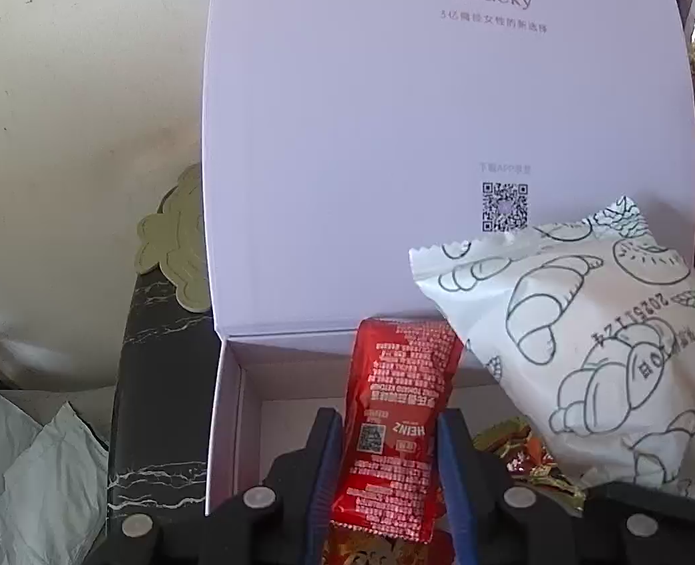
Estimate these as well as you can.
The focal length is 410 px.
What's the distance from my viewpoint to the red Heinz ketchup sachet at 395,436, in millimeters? Maybe 119 millimeters.
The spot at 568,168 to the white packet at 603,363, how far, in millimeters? My estimate is 99 millimeters.
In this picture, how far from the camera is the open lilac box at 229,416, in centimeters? Around 14.5 centimeters.
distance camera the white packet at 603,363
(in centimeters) 7.4 centimeters from the camera.
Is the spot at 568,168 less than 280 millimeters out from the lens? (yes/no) yes
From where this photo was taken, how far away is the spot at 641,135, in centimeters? Close to 13.9 centimeters.
